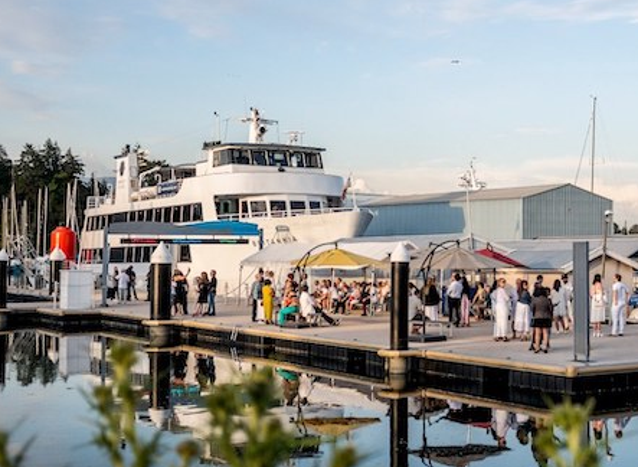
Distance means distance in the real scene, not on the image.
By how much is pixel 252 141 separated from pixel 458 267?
24.4m

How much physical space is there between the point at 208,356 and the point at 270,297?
2.89m

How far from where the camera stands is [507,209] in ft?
135

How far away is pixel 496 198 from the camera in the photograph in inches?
1646

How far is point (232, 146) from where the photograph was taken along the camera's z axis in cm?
4319

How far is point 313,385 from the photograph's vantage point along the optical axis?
66.2ft

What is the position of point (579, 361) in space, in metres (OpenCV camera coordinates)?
(4.74, 2.32, 17.66)

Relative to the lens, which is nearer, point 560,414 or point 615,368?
point 560,414

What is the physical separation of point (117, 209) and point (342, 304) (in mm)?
25500

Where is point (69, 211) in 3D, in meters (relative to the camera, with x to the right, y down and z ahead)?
(-16.05, -1.44, 62.65)

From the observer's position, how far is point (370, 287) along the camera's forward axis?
105ft

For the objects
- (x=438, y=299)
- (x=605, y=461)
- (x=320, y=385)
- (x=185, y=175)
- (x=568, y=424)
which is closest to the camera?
(x=568, y=424)

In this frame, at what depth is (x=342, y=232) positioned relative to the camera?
37147 millimetres

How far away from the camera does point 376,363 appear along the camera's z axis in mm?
21686

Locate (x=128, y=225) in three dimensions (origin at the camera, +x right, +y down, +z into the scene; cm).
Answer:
(-666, -28, 3404)

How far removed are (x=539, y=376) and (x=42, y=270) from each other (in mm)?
43422

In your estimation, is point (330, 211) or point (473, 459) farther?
point (330, 211)

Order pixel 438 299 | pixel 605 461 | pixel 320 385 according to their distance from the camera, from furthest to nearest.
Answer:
pixel 438 299 → pixel 320 385 → pixel 605 461

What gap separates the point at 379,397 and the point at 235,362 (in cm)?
615

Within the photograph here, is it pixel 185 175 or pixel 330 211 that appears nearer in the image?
pixel 330 211

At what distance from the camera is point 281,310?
2612 cm

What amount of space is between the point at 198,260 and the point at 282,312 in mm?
16003

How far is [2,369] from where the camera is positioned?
2340cm
